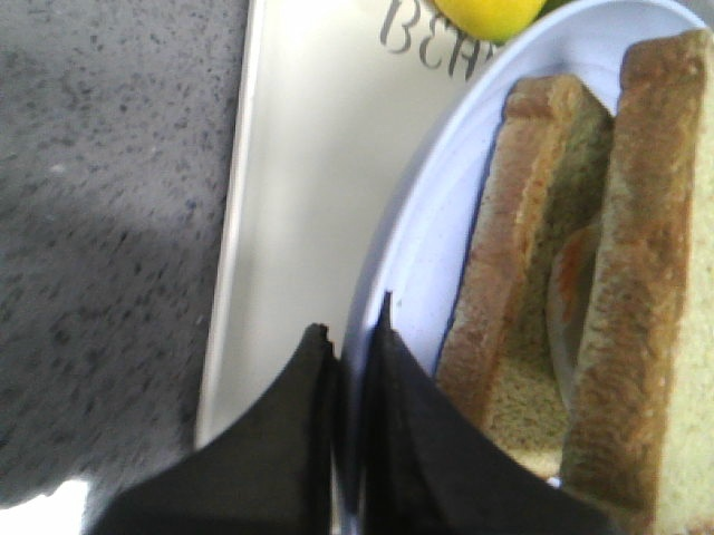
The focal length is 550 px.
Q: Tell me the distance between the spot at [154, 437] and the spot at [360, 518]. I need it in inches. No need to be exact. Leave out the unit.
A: 3
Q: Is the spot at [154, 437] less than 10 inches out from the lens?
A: yep
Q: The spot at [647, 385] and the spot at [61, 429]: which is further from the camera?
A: spot at [61, 429]
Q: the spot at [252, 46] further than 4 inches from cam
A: yep
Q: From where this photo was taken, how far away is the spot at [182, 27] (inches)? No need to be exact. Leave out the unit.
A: 7
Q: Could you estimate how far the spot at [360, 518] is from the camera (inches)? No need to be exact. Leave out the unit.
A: 4
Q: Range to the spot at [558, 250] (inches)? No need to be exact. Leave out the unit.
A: 6
